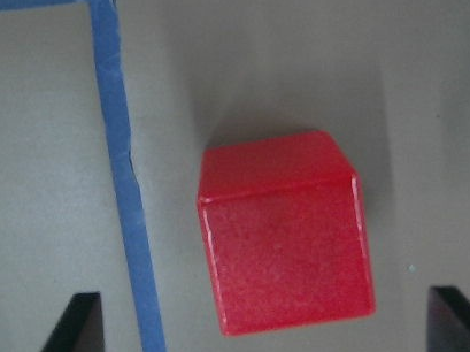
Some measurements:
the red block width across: 4.9 cm.
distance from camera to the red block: 16.0 cm.
